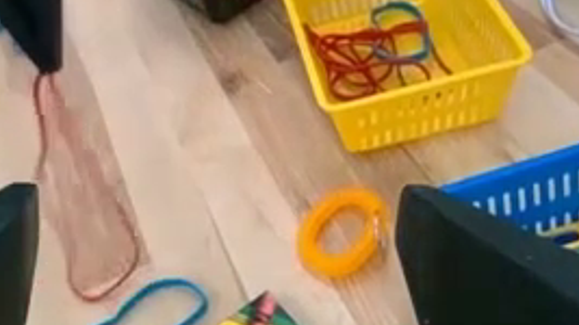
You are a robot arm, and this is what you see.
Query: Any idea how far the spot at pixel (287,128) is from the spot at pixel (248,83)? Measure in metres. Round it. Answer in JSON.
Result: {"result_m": 0.06}
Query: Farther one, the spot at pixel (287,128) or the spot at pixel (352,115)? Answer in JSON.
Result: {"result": "spot at pixel (287,128)"}
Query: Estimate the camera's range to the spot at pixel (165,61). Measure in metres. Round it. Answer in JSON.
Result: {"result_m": 0.54}
